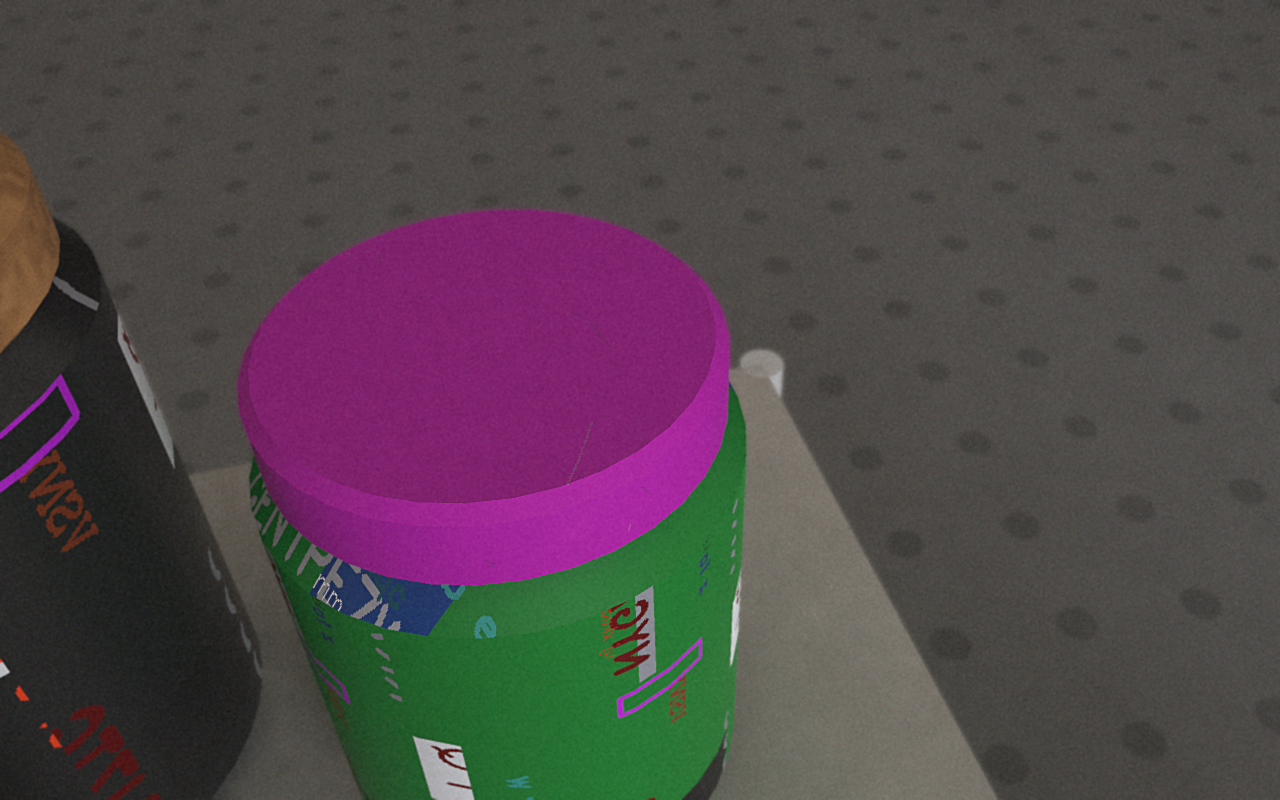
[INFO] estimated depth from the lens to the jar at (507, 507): 0.13 m.
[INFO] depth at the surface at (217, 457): 0.60 m.
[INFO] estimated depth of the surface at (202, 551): 0.20 m.
